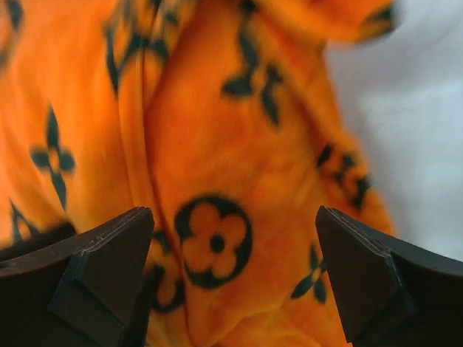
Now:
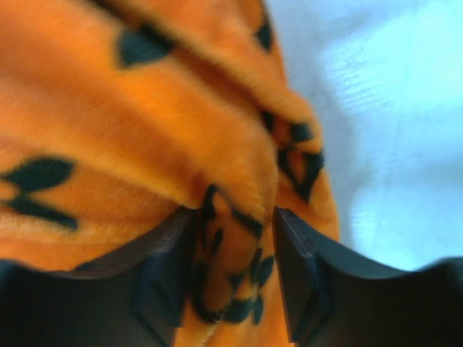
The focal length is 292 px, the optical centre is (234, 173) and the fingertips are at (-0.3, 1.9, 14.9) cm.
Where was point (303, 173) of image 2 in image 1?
[356, 190]
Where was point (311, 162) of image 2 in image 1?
[361, 182]
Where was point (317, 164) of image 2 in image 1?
[365, 184]
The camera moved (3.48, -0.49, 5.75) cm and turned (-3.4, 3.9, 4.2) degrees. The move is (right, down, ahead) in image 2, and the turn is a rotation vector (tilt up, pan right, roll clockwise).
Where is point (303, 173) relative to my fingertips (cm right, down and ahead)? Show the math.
Match in image 1: (356, 190)
Lens distortion: small
Corrected for the turn = (356, 190) rotated by (3.4, -3.9, -4.2) degrees = (333, 164)
Disparity in x = 333 - 303 = 30 px
Pixels from centre = 333 - 234 = 99 px
Depth = (focal length × move right - pixels from centre × move ahead) / disparity = (292 × 3.48 - 99 × 5.75) / 30 = (1016.16 - 569.25) / 30 = 446.91 / 30 = 14.9 cm
Right of the camera = (x - centre x) × depth / focal length = (303 - 234) × 14.9 / 292 = 3.5 cm
Down from the camera = (y - centre y) × depth / focal length = (173 - 173) × 14.9 / 292 = 0.0 cm
Offset = (right, down, depth) - fingertips = (3.5, 0.0, 14.9) - (-0.3, 1.9, 14.9) = (3.8, -1.9, 0.0) cm
If I closed now, would that point be between the fingertips? maybe
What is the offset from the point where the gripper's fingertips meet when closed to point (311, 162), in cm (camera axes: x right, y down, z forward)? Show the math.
Match in image 1: (361, 182)
Lens distortion: small, but the point shifts too little to triangulate reliably
Depth by eye ≈ 15.1 cm
Right of the camera = (x - centre x) × depth / focal length = (311 - 234) × 15.1 / 292 = 4.0 cm
Down from the camera = (y - centre y) × depth / focal length = (162 - 173) × 15.1 / 292 = -0.6 cm
Offset = (right, down, depth) - fingertips = (4.0, -0.6, 15.1) - (-0.3, 1.9, 14.9) = (4.3, -2.5, 0.2) cm
If I closed now, would that point be between the fingertips? no
